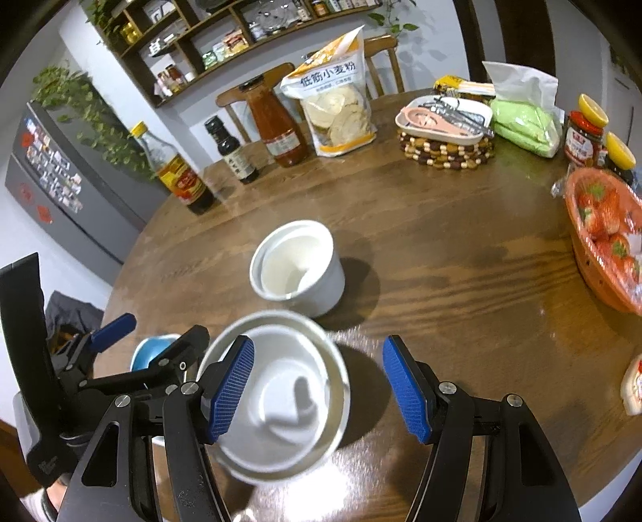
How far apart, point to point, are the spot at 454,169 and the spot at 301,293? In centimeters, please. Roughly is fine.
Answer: 28 centimeters
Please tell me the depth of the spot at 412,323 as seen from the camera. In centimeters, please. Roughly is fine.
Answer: Close to 21 centimeters.
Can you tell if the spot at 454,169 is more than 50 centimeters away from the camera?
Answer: No.
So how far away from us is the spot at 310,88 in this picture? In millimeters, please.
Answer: Roughly 310 millimeters from the viewpoint.
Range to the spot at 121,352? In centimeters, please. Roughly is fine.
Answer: It's roughly 35 centimeters from the lens.
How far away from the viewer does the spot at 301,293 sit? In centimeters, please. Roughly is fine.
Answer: It's about 20 centimeters away.
